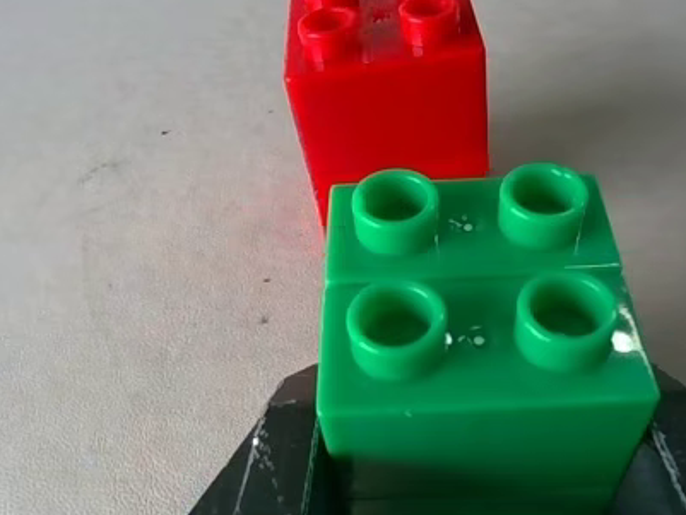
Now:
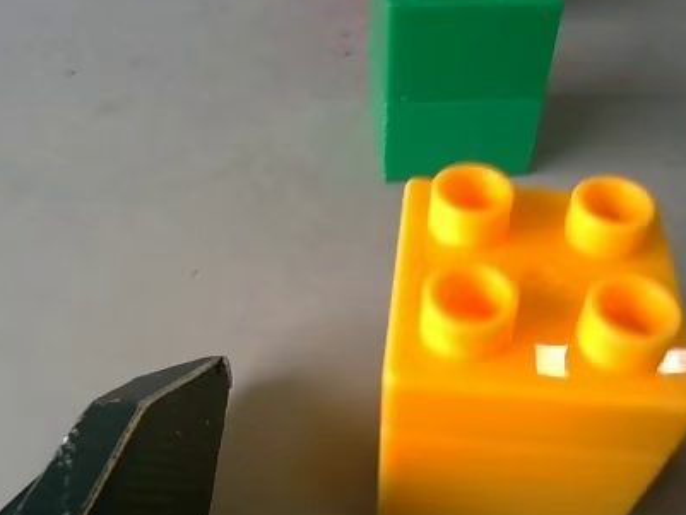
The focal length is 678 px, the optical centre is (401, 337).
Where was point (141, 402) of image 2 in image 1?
on the gripper
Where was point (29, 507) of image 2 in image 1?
on the gripper
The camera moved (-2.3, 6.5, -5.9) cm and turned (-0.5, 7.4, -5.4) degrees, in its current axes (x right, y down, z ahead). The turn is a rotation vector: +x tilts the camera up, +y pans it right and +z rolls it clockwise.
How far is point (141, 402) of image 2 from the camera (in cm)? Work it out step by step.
Same point in image 1: it moves with the camera, so can't triangulate
Estimated depth ≈ 7.1 cm
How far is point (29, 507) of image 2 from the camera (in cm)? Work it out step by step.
Same point in image 1: it moves with the camera, so can't triangulate
Estimated depth ≈ 6.1 cm
